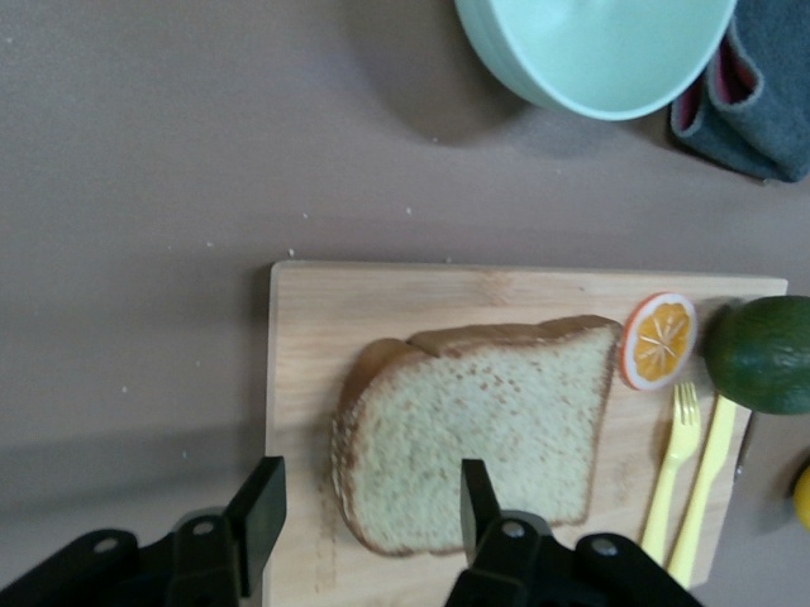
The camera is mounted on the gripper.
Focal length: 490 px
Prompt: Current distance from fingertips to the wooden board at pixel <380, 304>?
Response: The gap from the gripper tips to the wooden board at pixel <380, 304> is around 8cm.

